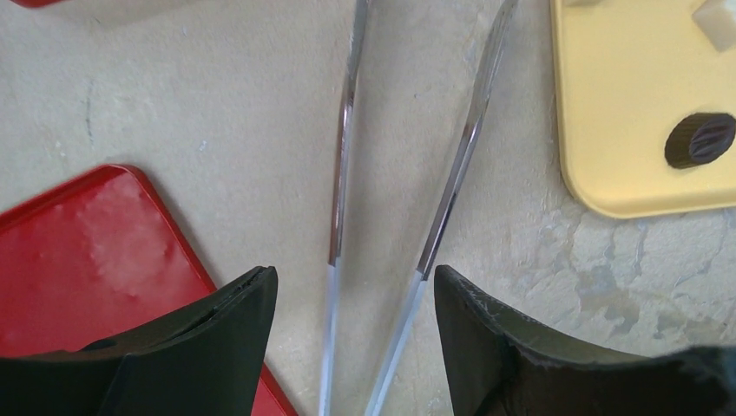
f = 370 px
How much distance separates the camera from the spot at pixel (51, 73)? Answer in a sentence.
Along the camera's viewing axis, the spot at pixel (51, 73) is 7 inches out.

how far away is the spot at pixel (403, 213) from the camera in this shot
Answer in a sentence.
The camera sees the spot at pixel (403, 213) at a depth of 8 inches.

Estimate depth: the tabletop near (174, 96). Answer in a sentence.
Relative to the camera, the tabletop near (174, 96) sits at a depth of 8 inches.

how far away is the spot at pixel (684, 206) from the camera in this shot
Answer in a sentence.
The spot at pixel (684, 206) has a depth from the camera of 8 inches.

